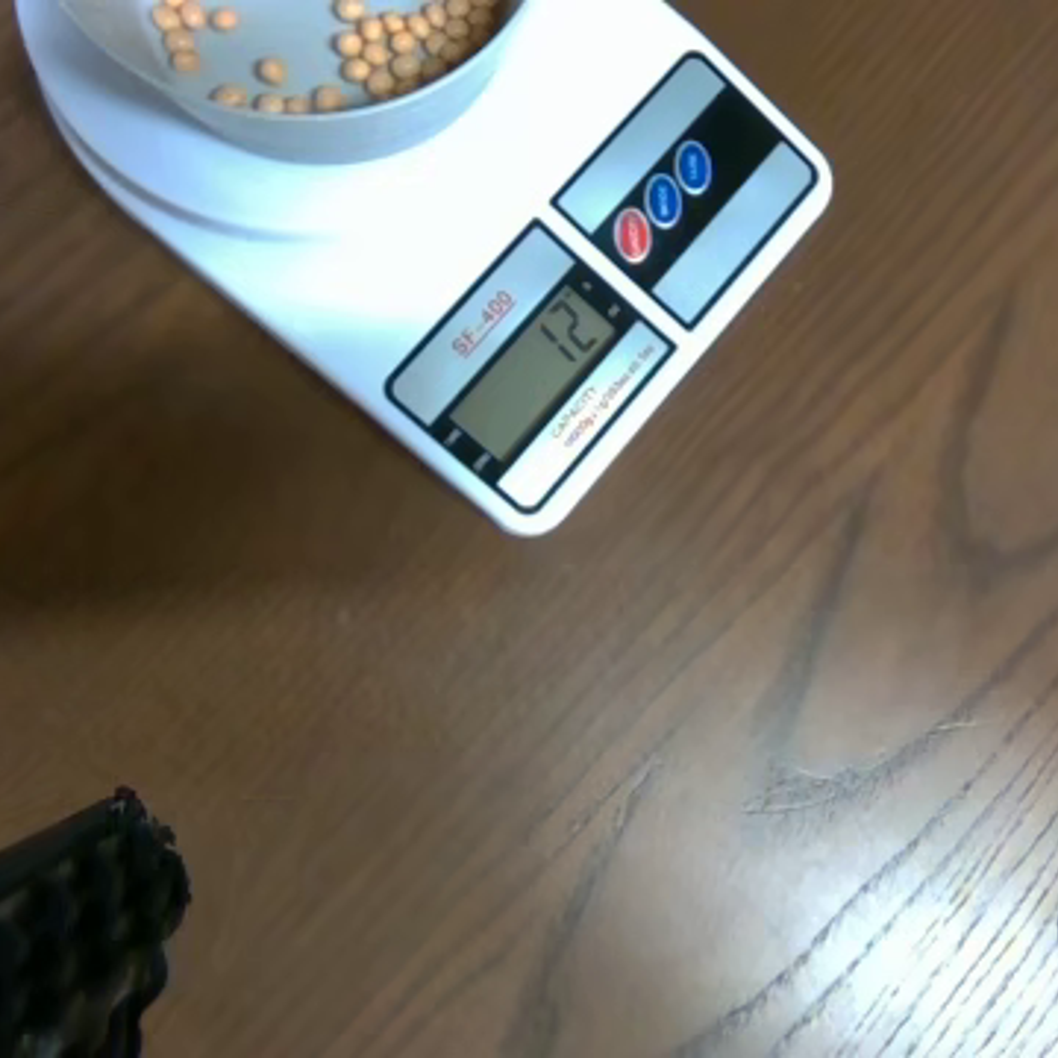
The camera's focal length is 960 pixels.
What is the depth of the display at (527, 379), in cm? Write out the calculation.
Real span ≈ 5.1 cm
Opposite edges: (474, 440), (591, 308)
Span in pixels = √((591 - 474)² + (440 - 308)²) = 176 px
Depth = focal length × real span / span in pixels = 960 × 5.1 / 176 = 27.8 cm
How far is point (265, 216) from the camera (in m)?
0.25
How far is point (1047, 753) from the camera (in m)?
0.30
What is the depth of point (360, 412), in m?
0.28
